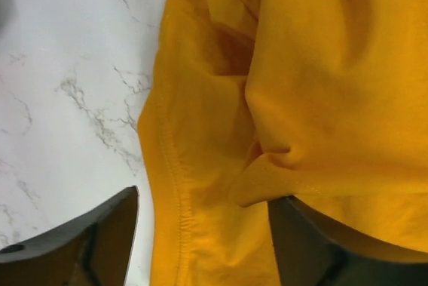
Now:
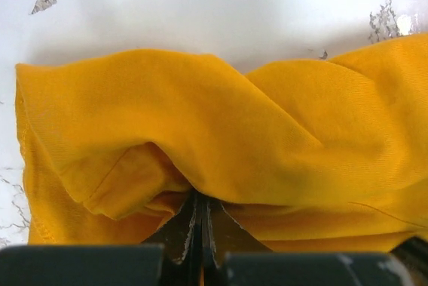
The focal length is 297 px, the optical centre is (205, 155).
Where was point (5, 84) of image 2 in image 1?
[145, 8]
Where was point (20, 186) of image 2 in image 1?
[134, 88]
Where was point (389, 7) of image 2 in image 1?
out of view
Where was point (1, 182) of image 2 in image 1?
[121, 82]
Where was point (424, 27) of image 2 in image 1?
out of view
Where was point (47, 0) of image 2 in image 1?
out of view
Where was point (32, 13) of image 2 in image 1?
out of view
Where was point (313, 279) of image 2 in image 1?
on the gripper
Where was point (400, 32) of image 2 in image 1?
out of view
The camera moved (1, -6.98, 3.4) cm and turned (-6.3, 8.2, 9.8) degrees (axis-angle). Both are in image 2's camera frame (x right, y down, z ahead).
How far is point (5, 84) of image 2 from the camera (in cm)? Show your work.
Match in image 1: (145, 8)
Lens distortion: small
Without the rotation = (145, 8) rotated by (6.3, -8.2, -9.8) degrees = (63, -26)
Parallax in y = -26 - 84 = -110 px
Pixels from centre = -26 - 155 = -181 px
Depth = (focal length * move down - pixels from centre * move ahead) / parallax = (297 * (-6.98) - (-181) * 3.4) / (-110) = (-2073.06 - (-615.4)) / (-110) = -1457.66 / (-110) = 13.3 cm
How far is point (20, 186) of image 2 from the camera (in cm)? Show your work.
Match in image 1: (134, 88)
Lens distortion: small
Without the rotation = (134, 88) rotated by (6.3, -8.2, -9.8) degrees = (70, 67)
Parallax in y = 67 - 186 = -119 px
Pixels from centre = 67 - 155 = -88 px
Depth = (focal length * move down - pixels from centre * move ahead) / parallax = (297 * (-6.98) - (-88) * 3.4) / (-119) = (-2073.06 - (-299.2)) / (-119) = -1773.86 / (-119) = 14.9 cm
